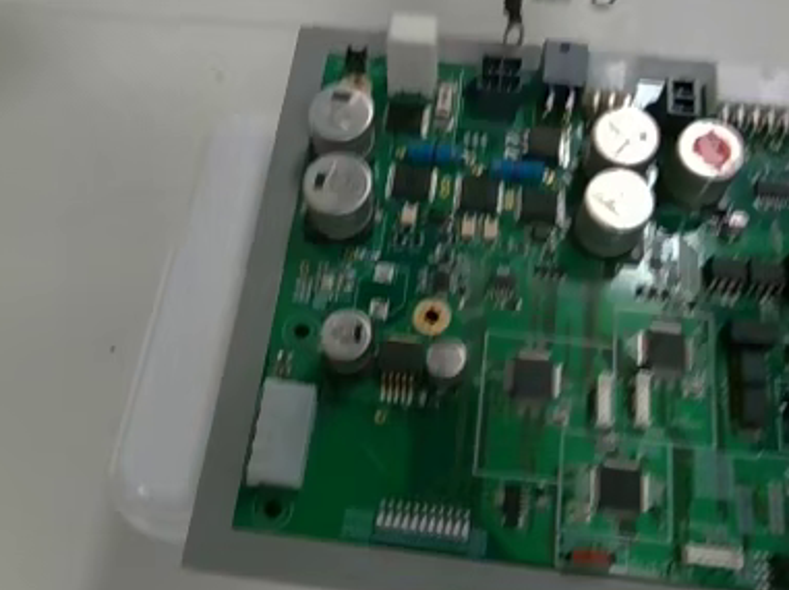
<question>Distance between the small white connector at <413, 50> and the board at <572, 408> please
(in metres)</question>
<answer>0.106</answer>
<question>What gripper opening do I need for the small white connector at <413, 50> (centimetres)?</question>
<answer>1.5</answer>
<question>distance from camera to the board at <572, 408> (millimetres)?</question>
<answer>203</answer>
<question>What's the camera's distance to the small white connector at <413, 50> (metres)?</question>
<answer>0.226</answer>
